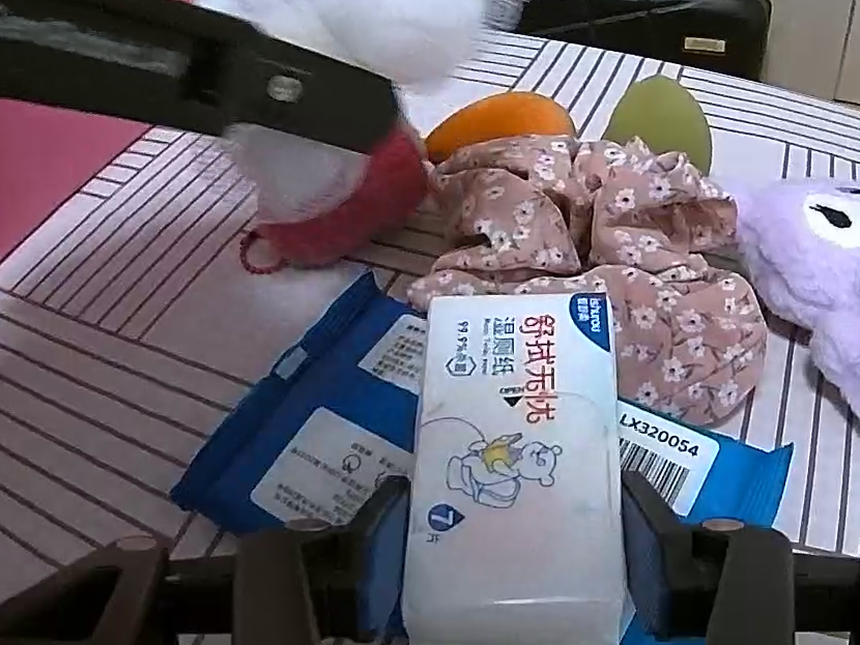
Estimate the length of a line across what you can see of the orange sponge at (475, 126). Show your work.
Physical size ≈ 4.6 cm
Opposite edges: (427, 136), (565, 109)
Apparent size = √((565 - 427)² + (136 - 109)²) = 141 px
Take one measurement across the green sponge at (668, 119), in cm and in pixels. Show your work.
Physical size ≈ 3.3 cm
Opposite edges: (618, 101), (711, 134)
Apparent size = √((711 - 618)² + (134 - 101)²) = 99 px
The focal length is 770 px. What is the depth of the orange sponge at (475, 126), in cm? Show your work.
Distance = focal length × physical size / apparent size = 770 × 4.6 / 141 = 25.1 cm
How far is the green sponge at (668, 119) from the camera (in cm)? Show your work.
Distance = focal length × physical size / apparent size = 770 × 3.3 / 99 = 25.7 cm
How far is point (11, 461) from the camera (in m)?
0.182
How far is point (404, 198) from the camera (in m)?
0.238
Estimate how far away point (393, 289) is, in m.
0.233
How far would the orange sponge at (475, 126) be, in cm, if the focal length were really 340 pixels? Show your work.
Distance = focal length × physical size / apparent size = 340 × 4.6 / 141 = 11.1 cm
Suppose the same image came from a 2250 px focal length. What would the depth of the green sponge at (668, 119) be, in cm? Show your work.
Distance = focal length × physical size / apparent size = 2250 × 3.3 / 99 = 75.0 cm
